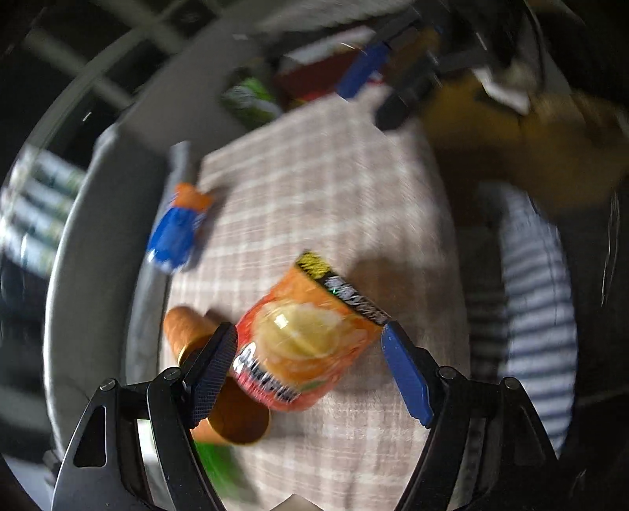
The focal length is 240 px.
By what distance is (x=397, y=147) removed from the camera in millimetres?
226

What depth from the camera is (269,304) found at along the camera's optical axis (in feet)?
0.479

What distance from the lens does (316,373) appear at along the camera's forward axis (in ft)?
0.433

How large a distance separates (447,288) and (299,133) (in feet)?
0.885

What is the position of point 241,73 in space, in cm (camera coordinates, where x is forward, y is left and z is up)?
(58.9, 22.5, 61.3)

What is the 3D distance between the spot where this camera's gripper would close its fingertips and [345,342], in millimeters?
24

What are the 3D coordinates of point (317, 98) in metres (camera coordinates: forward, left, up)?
(0.609, -0.022, 0.493)

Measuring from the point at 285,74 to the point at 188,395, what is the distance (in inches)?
28.86

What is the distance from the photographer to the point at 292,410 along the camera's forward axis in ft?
0.445

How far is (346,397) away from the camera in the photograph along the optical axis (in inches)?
7.06

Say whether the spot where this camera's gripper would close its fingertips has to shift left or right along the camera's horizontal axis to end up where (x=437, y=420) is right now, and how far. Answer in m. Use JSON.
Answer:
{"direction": "right", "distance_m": 0.037}

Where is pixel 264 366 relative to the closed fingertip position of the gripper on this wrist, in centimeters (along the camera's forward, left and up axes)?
(0.1, 2.7, -2.7)

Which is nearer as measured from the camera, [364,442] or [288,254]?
[364,442]

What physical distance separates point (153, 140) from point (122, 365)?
435mm

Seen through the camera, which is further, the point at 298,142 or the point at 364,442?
the point at 298,142

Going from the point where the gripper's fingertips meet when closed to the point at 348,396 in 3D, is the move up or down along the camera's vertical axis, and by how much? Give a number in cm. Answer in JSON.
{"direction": "down", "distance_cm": 7.9}

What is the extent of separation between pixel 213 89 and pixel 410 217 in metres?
0.660

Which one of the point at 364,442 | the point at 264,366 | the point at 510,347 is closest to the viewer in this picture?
the point at 264,366

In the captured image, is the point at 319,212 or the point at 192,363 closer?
the point at 192,363

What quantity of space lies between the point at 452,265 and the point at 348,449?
0.182 metres

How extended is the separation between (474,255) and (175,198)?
441 mm

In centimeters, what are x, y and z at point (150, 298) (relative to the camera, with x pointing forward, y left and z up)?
(31.7, 25.0, -5.8)

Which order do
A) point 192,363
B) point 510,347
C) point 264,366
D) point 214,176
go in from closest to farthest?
point 192,363 < point 264,366 < point 510,347 < point 214,176

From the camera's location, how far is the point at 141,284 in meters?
0.318

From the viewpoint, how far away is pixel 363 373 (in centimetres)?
18.0

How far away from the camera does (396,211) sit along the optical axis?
20.8 centimetres

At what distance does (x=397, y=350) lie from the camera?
9.4 cm
